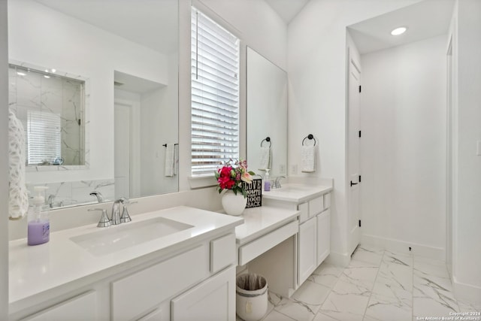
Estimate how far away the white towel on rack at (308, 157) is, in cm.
266.4
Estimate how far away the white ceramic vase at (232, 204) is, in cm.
166.3
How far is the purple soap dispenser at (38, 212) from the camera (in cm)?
89.6
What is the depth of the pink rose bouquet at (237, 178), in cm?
164.9
